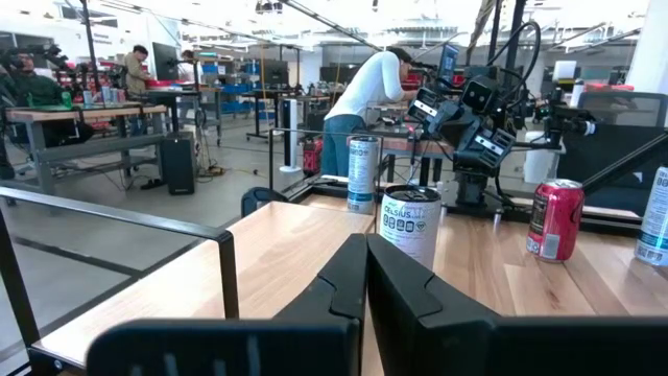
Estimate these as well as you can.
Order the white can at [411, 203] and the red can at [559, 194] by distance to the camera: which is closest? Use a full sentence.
When the white can at [411, 203] and the red can at [559, 194] are compared by distance to the camera, the closer is the white can.
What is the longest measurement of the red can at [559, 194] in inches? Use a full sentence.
Lengthwise, the red can at [559, 194] comes in at around 5 inches.
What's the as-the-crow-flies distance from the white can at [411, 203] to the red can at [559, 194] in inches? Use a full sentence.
Going straight from the white can at [411, 203] to the red can at [559, 194] covers 13 inches.
